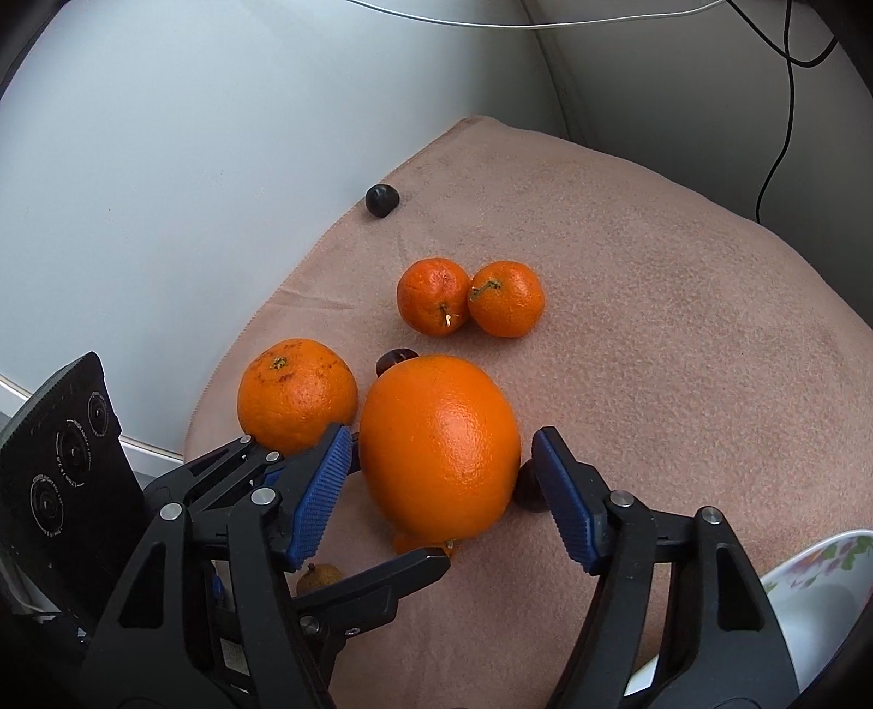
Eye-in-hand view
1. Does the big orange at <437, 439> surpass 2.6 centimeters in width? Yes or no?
yes
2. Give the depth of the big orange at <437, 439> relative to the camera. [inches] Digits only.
4.1
